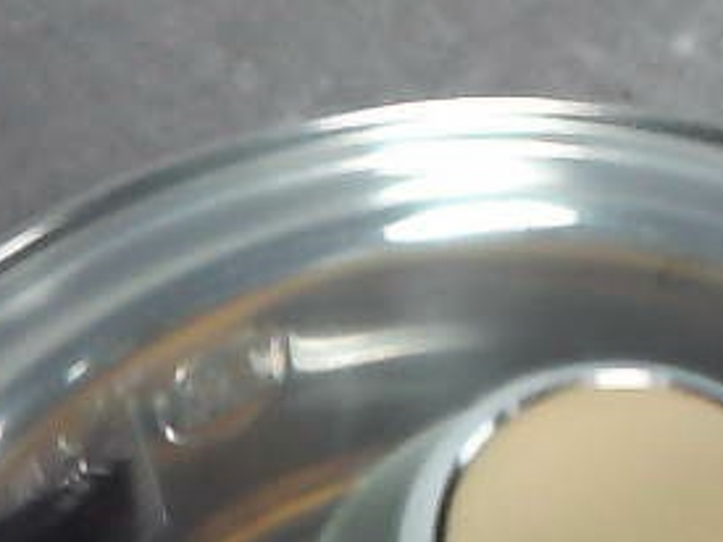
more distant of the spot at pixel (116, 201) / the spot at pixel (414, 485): the spot at pixel (116, 201)
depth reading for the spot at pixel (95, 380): 20.7 centimeters
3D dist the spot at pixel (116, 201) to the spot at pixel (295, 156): 3.2 centimeters
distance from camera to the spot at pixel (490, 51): 45.1 centimeters
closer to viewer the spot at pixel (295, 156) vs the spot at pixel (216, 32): the spot at pixel (295, 156)
